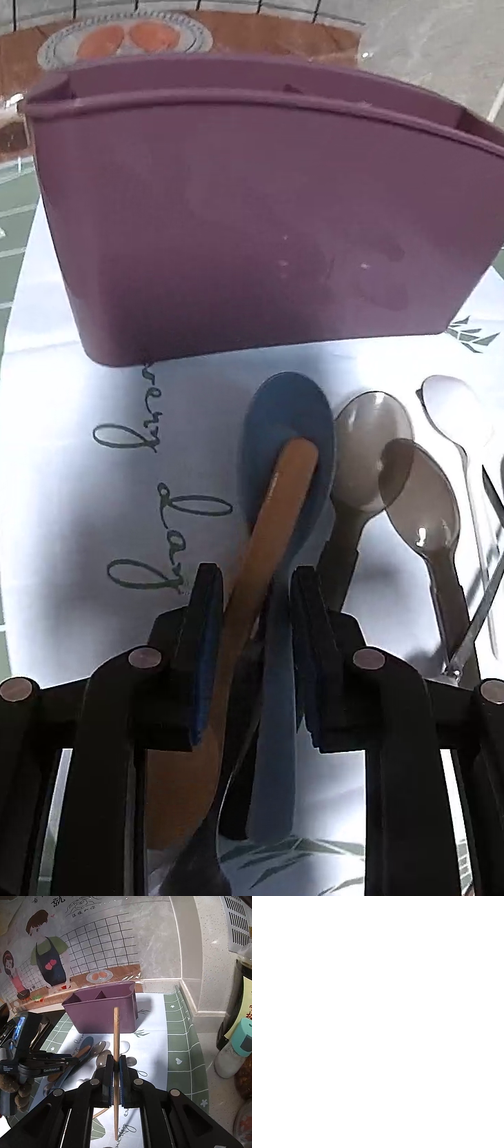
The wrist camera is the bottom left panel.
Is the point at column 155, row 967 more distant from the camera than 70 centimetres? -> no
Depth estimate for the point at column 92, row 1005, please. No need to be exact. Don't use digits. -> twenty-six centimetres
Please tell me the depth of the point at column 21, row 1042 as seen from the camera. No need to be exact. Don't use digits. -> twelve centimetres
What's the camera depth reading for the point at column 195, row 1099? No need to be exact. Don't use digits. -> fifteen centimetres
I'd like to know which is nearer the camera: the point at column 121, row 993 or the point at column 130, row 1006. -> the point at column 130, row 1006
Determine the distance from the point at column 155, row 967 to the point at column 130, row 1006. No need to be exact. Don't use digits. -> twenty-two centimetres
